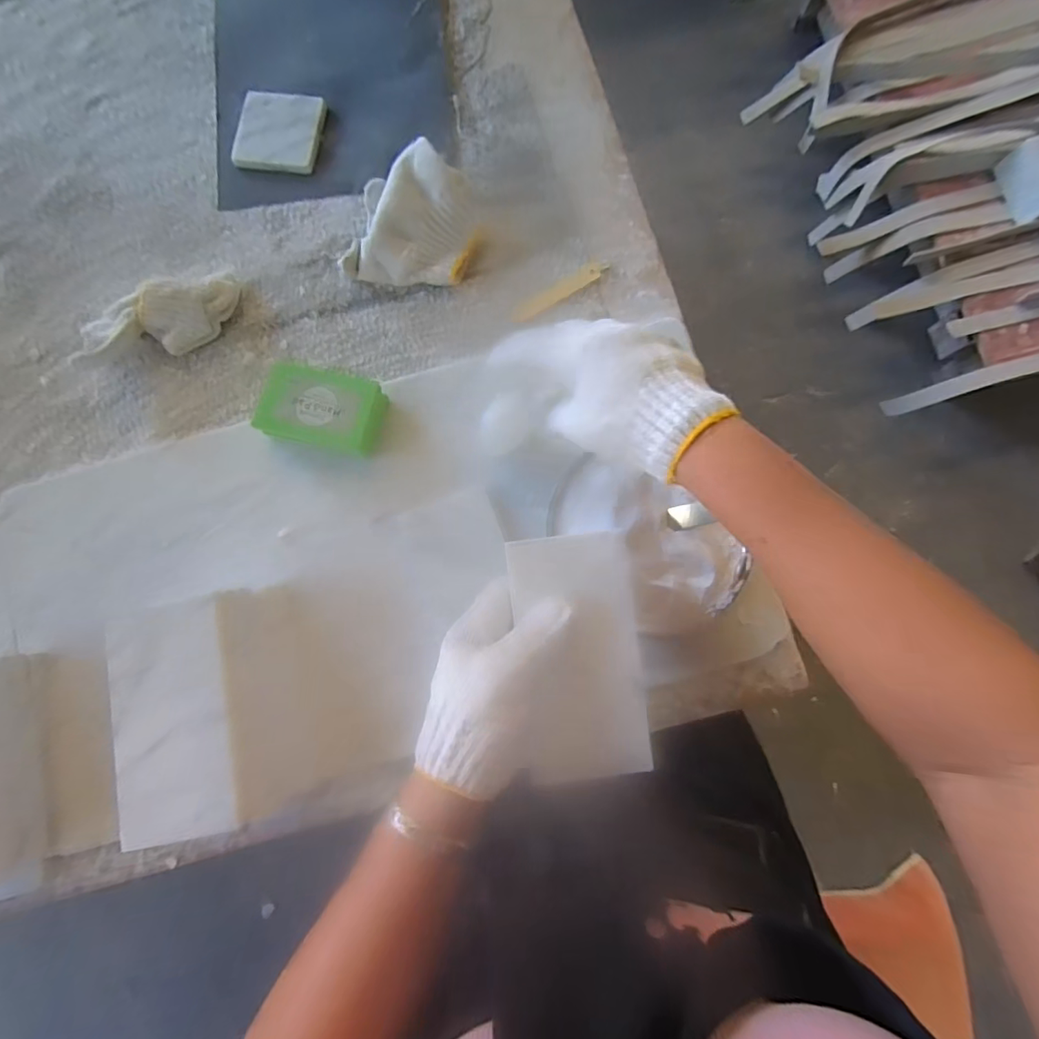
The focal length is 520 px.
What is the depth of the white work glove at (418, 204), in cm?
46.0
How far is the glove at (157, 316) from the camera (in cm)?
46.0
